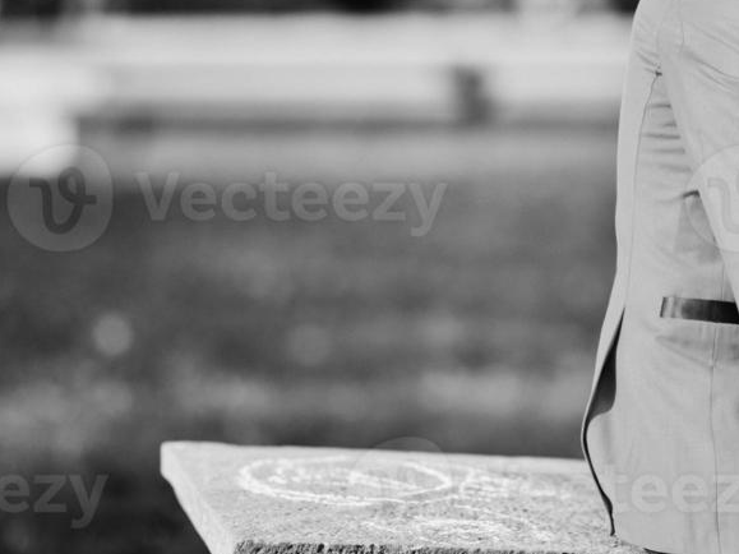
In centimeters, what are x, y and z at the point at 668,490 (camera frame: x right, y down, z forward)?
(39, 28, 274)

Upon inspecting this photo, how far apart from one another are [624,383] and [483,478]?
688 millimetres

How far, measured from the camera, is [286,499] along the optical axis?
314 cm

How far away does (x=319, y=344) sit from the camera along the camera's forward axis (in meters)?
9.15

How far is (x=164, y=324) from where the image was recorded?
9.35 metres

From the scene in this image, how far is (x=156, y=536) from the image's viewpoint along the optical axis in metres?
6.51

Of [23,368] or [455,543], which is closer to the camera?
[455,543]

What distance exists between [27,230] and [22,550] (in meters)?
5.09

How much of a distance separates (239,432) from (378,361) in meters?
1.38

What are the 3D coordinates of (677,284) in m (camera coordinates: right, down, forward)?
(0.40, 0.01, 2.71)

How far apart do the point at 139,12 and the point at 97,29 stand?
4213 mm

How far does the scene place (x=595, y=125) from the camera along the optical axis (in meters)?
15.3

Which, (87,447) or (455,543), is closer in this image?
(455,543)

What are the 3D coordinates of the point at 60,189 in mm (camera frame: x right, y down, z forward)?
(-1888, -537, 12911)

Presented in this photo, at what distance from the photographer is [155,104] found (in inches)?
559

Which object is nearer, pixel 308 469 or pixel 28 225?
pixel 308 469

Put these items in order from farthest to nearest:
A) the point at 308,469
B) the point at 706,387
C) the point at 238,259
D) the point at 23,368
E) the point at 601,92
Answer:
1. the point at 601,92
2. the point at 238,259
3. the point at 23,368
4. the point at 308,469
5. the point at 706,387

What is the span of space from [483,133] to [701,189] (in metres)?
12.9

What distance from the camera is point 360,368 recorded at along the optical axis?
868cm

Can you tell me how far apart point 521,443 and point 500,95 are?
27.8ft

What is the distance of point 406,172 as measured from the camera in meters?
13.8

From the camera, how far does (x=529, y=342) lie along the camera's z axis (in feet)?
30.0

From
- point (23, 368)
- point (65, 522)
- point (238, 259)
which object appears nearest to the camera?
point (65, 522)
